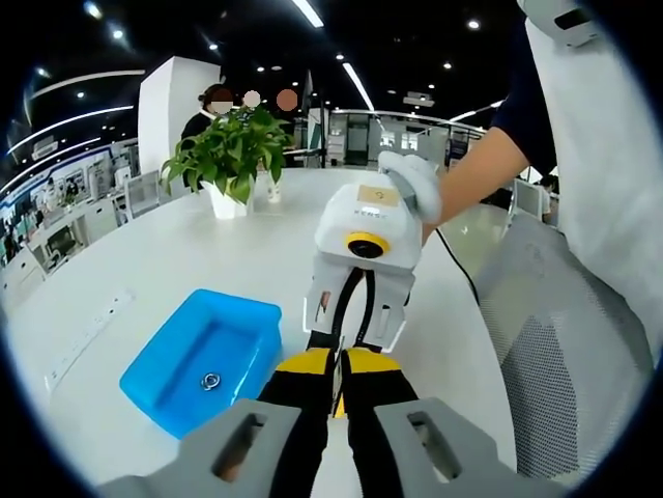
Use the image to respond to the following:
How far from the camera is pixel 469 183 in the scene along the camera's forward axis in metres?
0.210

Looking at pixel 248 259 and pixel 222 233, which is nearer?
pixel 248 259

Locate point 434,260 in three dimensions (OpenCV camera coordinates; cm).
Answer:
(20.0, 2.2, 41.1)

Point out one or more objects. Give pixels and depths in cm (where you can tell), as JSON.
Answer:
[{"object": "potted plant", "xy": [230, 156], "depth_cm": 46.4}, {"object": "mesh chair", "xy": [559, 343]}, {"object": "tweezers", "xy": [339, 377]}, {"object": "container", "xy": [171, 352], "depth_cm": 17.1}]

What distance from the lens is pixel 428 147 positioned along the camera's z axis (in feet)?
16.223

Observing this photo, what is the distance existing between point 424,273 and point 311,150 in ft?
5.705

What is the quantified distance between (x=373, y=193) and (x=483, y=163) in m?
0.184

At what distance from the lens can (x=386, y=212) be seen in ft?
0.398

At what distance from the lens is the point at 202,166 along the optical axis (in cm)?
45.0

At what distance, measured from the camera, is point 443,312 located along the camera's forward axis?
27.9 cm

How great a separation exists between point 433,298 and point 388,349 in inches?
7.63

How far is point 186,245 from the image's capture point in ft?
1.472

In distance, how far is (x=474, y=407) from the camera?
0.476 ft

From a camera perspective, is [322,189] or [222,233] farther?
[322,189]

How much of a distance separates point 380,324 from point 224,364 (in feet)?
0.576

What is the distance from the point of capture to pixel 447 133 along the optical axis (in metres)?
4.670

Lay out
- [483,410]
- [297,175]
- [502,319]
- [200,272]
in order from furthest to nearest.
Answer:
1. [297,175]
2. [200,272]
3. [502,319]
4. [483,410]

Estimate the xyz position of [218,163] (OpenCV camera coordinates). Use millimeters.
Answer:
(-295, -218, 462)
